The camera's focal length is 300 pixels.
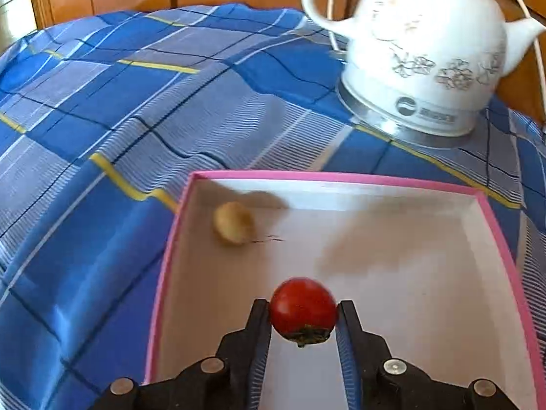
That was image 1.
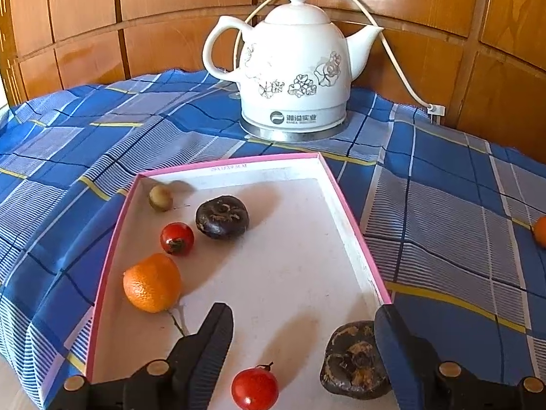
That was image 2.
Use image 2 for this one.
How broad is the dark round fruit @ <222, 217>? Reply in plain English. The dark round fruit @ <222, 217> measures 0.044 m across.
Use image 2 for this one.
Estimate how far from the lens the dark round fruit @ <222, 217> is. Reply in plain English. The dark round fruit @ <222, 217> has a depth from the camera of 0.228 m.
